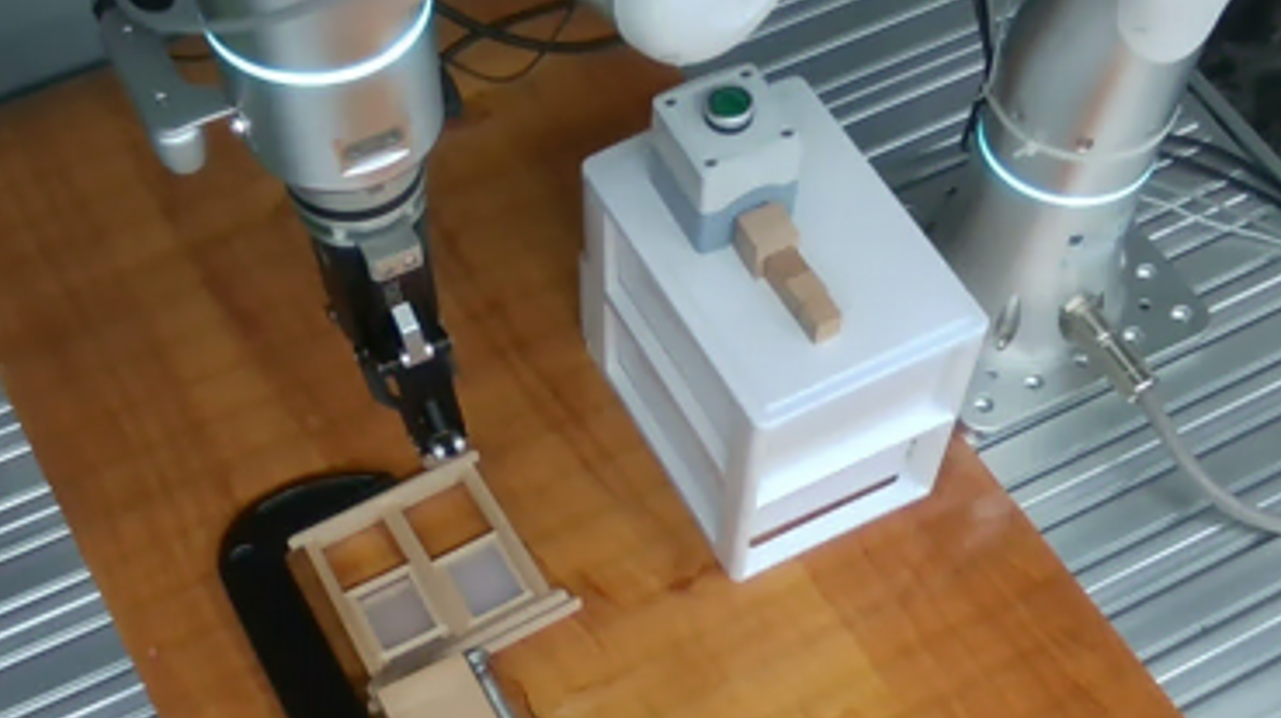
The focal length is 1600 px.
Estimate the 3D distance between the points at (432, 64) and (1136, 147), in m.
0.525
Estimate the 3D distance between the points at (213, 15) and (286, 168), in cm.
8.4
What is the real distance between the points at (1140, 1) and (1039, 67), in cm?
9.8
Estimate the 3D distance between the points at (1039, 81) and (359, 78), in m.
0.498
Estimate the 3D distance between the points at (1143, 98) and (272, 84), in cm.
56.8
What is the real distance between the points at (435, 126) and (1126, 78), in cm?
46.3
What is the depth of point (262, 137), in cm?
72.7
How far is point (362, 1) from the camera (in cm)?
65.7
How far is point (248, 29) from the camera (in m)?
0.662
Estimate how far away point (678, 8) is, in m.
0.629
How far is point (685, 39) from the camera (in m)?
0.646
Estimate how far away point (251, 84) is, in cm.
69.8
